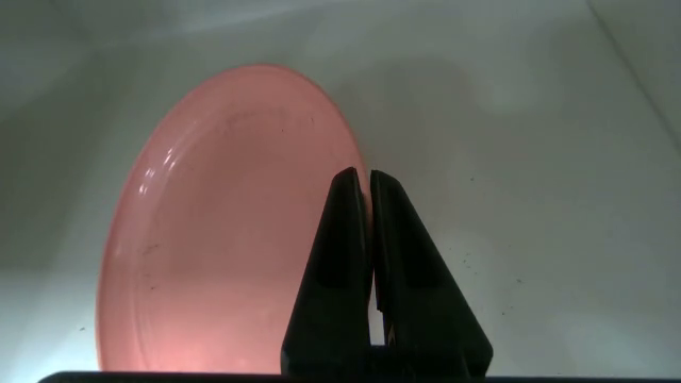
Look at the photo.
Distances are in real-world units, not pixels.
[request] Between the spot at (530, 250) and the spot at (652, 230), how far is it?
[reply] 6.1 cm.
[request] the spot at (165, 139) further than 12 cm from cam
(yes/no)
[reply] Yes.
[request] Distance to the spot at (57, 328) exceeds distance to the spot at (645, 345) by how much?
[reply] 9.4 cm.
[request] Say the depth of the spot at (652, 230).
[reply] 18.1 cm.
[request] Report the depth value at the spot at (530, 250).
[reply] 19.2 cm.
[request] What's the straight distance from the spot at (574, 210) over to the spot at (645, 345)?
[reply] 7.6 cm.
[request] Do you think the spot at (77, 321) or the spot at (574, 210) is closer to the camera?
[reply] The spot at (574, 210).
